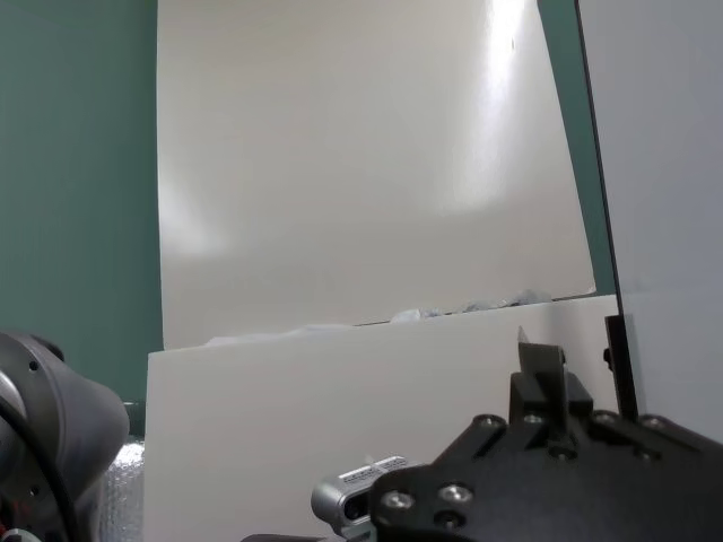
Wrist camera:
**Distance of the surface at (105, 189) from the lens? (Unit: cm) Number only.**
143.5

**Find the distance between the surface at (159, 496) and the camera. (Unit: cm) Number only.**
106.1

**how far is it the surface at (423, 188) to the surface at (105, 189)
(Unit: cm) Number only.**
68.9

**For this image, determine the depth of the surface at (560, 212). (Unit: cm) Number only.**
110.4

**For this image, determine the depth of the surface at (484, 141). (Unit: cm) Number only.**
116.8

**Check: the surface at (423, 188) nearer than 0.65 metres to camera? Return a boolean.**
false

